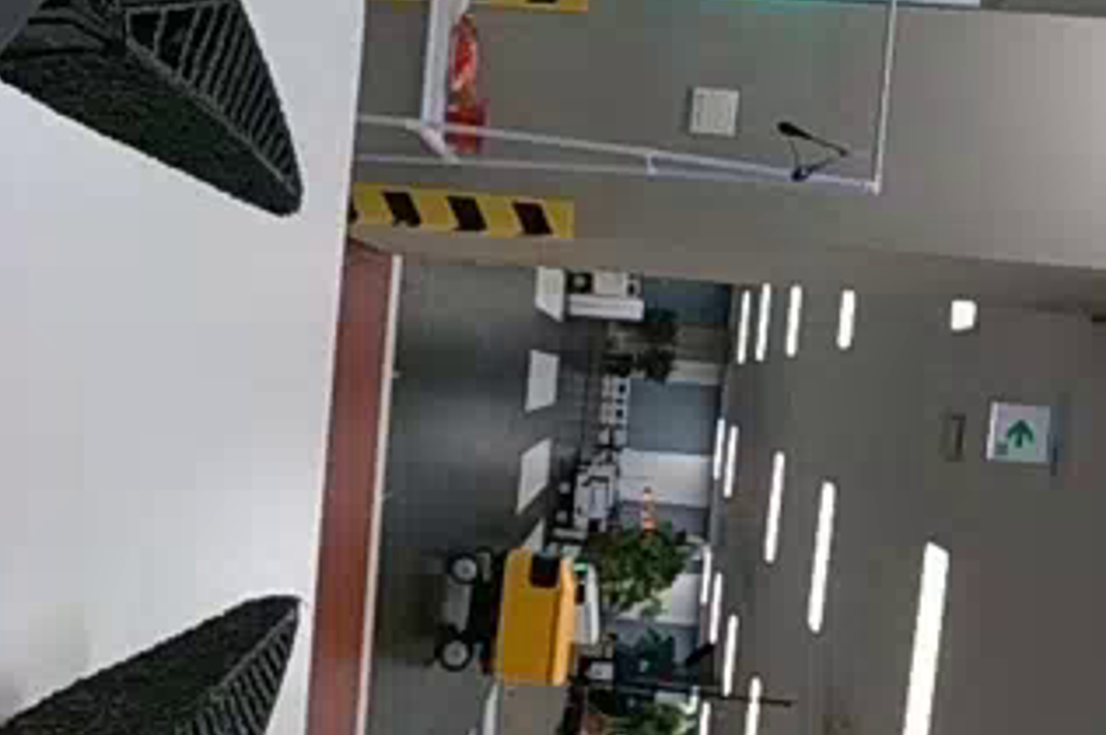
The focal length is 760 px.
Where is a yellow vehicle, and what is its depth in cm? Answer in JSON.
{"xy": [512, 589], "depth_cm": 433.4}
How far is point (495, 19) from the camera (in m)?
2.115
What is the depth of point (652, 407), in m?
9.220
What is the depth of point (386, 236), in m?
2.500
